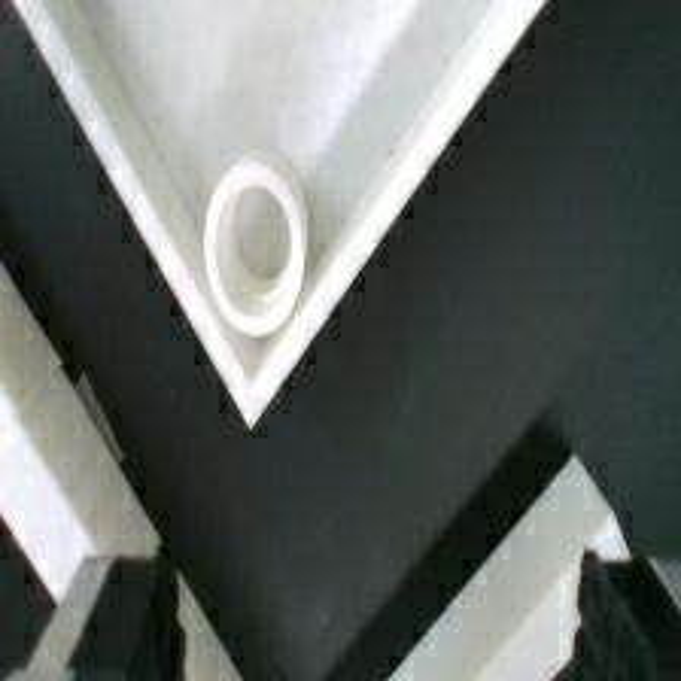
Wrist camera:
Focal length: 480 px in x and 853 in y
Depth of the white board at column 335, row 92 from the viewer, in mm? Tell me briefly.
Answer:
Around 172 mm.
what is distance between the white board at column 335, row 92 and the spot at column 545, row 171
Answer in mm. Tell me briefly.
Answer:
The distance is about 82 mm.
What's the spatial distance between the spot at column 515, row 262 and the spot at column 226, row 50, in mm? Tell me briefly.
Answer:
I'd say 117 mm.
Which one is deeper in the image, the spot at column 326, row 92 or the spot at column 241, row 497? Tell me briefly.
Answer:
The spot at column 241, row 497, it's more distant.
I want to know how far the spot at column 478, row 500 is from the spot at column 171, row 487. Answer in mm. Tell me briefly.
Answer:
129 mm or so.
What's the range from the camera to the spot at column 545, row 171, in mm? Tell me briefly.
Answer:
Maybe 184 mm.
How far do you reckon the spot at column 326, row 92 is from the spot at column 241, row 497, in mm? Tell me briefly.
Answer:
Roughly 99 mm.
